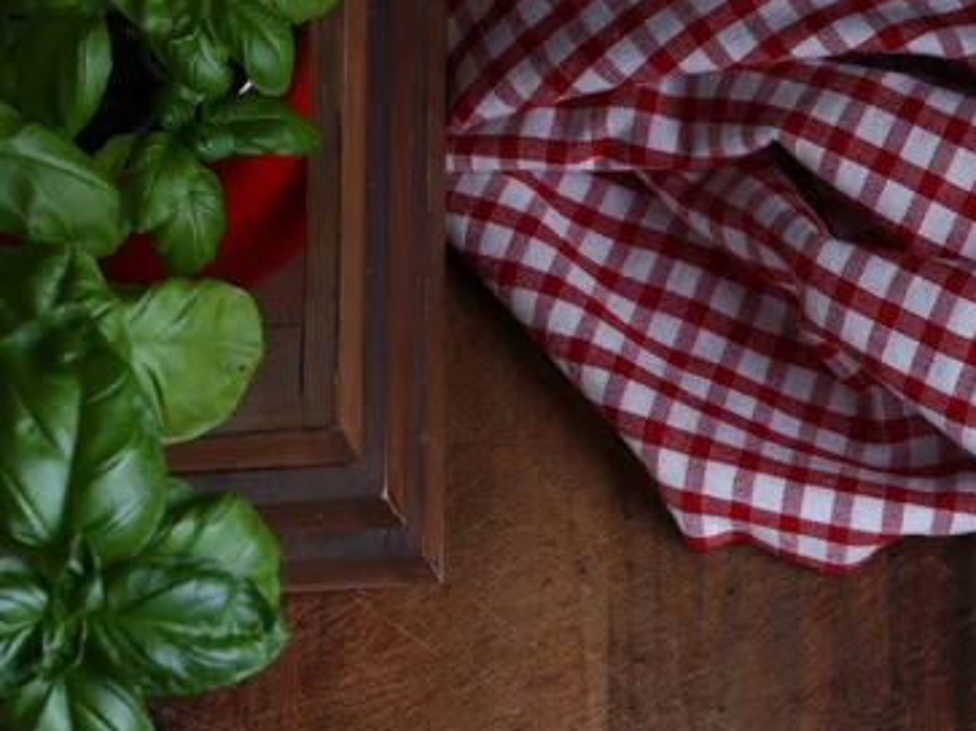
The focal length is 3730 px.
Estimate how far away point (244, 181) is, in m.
0.651
